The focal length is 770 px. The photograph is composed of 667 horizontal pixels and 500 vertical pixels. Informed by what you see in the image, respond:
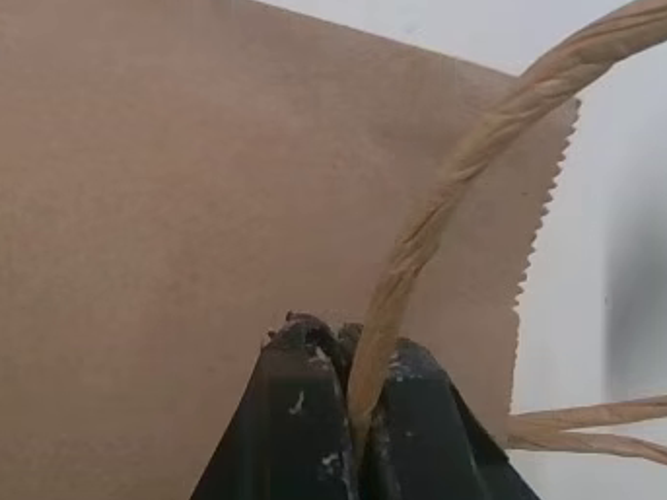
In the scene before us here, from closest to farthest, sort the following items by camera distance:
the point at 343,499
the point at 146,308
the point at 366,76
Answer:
the point at 343,499, the point at 146,308, the point at 366,76

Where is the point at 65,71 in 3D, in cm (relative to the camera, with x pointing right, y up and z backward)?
(-4.9, 3.3, -13.9)

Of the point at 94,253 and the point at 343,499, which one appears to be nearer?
the point at 343,499

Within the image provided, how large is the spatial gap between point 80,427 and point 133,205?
0.128ft

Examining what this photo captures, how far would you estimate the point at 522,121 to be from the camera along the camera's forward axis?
0.068 meters

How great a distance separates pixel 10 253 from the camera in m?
0.111

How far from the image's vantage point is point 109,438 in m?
0.095

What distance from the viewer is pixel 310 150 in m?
0.135

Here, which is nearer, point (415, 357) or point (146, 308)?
point (415, 357)

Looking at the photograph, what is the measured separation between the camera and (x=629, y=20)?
64 millimetres

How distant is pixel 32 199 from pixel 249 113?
0.136 ft

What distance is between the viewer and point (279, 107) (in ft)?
0.461

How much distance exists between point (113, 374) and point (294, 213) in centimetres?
4.0

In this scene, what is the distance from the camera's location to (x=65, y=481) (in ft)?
0.297

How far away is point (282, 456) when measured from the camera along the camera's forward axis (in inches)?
2.54

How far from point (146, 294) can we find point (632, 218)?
189 mm

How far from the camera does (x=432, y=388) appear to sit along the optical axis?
74mm

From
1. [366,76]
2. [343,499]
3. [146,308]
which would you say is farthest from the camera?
[366,76]

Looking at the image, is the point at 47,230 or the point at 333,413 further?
the point at 47,230

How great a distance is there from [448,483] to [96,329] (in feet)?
0.198

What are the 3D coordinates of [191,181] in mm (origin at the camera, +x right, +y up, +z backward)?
(-24, 11, -126)

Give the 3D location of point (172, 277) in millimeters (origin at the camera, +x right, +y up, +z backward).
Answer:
(-24, -4, -114)
